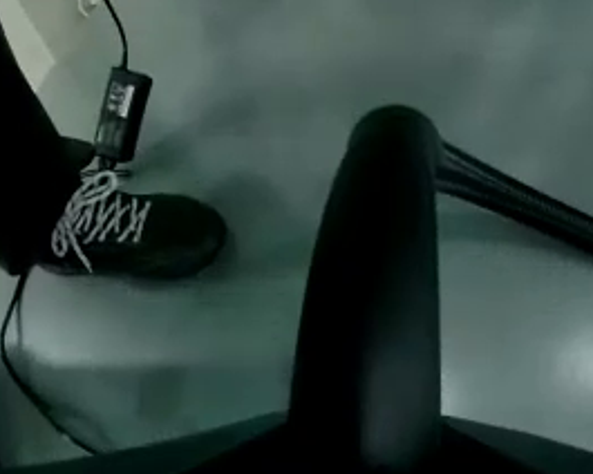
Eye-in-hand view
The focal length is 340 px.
what's the gap in depth from the spot at x=117, y=354 to the spot at x=155, y=50
(in centimetres) A rough figure will do. Format: JSON
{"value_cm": 29}
Which one is closer up, the spot at x=466, y=249 or the spot at x=59, y=305? Format: JSON
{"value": "spot at x=466, y=249"}
Quick one: depth of the spot at x=283, y=334? (in centimetres) A rough figure will do. Format: JSON
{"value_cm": 33}
Tell me the distance between the spot at x=59, y=305 and the spot at x=466, y=249. (in centimetres) A rough figure will do. Format: JSON
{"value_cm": 51}
From this vantage point, how far off is the spot at x=500, y=323? (in centimetres) A rough figure will do. Format: JSON
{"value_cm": 30}
If you stretched a string from the spot at x=283, y=334 straight to the spot at x=155, y=50, how long would it be? (in centimetres) A rough figure will do. Format: JSON
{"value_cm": 64}
how far away is the spot at x=500, y=323 from the spot at x=117, y=354
(in centimetres) A rough figure will do. Format: JSON
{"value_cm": 42}
Give the depth of the spot at x=153, y=217 relative to the camera. (in centimetres) A rough figure will do. Format: JSON
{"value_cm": 35}
